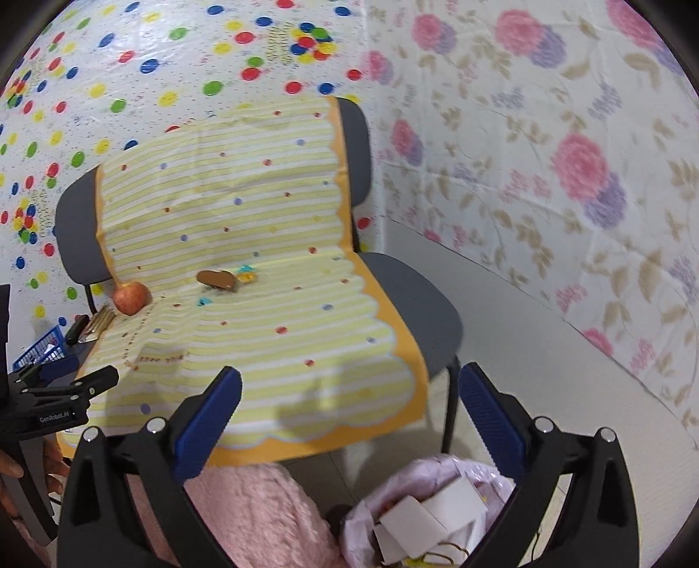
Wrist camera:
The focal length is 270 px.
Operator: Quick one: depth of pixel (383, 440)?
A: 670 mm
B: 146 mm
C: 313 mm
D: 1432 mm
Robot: A: 670 mm
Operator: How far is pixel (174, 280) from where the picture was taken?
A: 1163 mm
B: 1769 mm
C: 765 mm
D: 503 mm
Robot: D: 503 mm
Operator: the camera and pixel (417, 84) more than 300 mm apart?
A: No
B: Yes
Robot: B: Yes
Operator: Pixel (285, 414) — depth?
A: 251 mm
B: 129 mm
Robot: A: 251 mm
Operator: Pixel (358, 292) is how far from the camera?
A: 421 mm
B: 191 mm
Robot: A: 421 mm
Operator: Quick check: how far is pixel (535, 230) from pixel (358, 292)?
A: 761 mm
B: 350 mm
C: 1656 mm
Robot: B: 350 mm
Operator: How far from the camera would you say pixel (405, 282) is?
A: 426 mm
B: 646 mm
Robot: A: 426 mm
